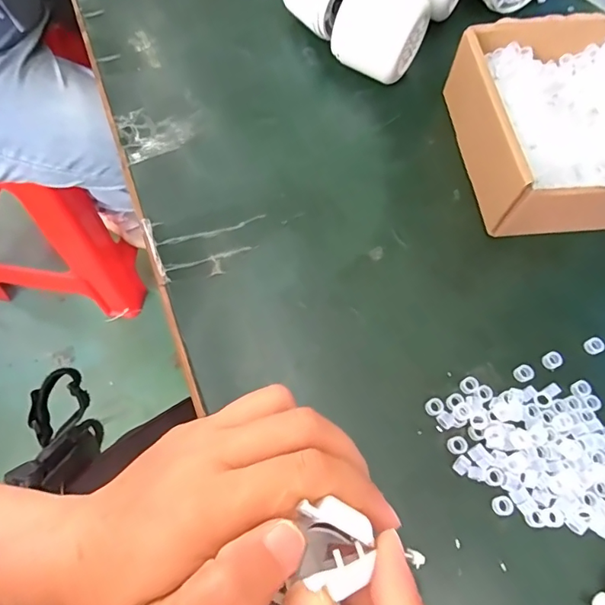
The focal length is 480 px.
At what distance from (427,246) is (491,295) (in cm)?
4.9

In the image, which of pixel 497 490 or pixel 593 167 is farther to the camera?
pixel 593 167

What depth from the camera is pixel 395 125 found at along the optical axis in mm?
351

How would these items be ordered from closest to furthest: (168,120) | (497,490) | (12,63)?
(497,490)
(168,120)
(12,63)

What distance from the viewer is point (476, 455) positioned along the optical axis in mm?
252

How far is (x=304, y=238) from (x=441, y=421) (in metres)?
0.135

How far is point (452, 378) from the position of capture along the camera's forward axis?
0.271 m

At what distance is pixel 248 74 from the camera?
1.203 ft

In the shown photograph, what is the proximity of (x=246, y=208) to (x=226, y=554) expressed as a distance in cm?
20.9

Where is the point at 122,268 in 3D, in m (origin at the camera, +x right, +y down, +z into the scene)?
(-0.393, -0.074, 1.042)

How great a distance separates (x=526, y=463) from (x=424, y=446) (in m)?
0.050

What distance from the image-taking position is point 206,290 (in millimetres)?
280

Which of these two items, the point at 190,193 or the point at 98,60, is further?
the point at 98,60

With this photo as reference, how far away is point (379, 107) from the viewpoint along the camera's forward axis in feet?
1.177

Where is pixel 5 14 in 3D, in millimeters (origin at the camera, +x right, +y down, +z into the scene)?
(-349, -340, 553)

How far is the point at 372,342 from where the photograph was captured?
279 mm

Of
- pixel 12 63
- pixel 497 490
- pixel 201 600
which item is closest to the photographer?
pixel 201 600

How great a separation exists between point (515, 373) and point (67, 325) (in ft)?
3.308

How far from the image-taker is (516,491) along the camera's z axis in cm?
24.5

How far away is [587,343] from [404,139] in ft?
0.592

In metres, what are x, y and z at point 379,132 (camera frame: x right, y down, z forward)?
(0.056, -0.123, 0.349)

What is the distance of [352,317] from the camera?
0.285m

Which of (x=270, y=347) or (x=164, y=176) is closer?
(x=270, y=347)
